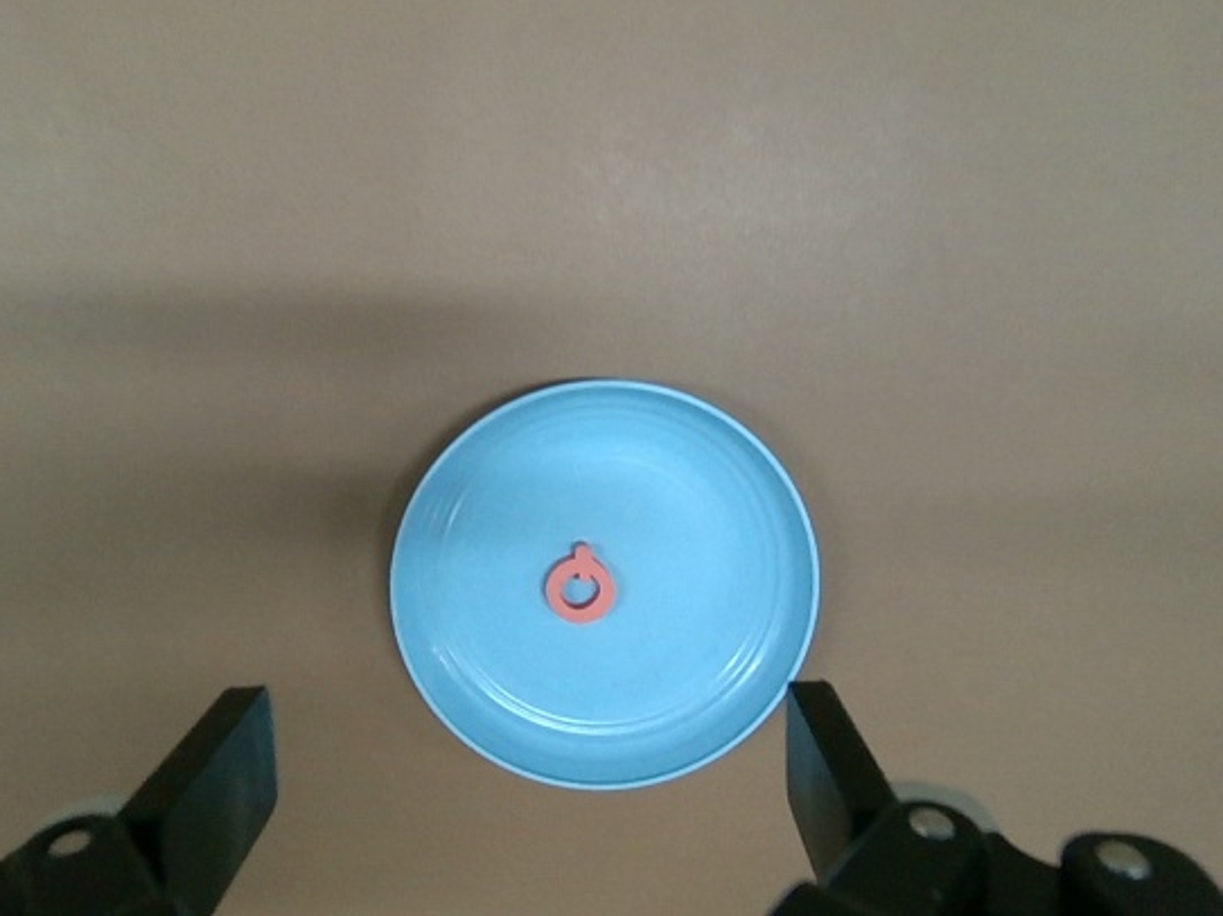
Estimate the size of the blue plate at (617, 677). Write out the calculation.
Real size ~ 19.6 cm
Opposite edges: (391, 585), (817, 585)
Apparent size = 817 - 391 = 426 px
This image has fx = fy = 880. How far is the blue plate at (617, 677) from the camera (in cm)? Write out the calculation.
Distance = focal length * real size / apparent size = 880 * 19.6 / 426 = 40.5 cm
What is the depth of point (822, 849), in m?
0.13
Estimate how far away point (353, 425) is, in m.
0.41
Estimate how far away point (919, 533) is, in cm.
42.8
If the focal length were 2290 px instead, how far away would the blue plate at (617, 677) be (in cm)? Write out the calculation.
Distance = focal length * real size / apparent size = 2290 * 19.6 / 426 = 105.4 cm
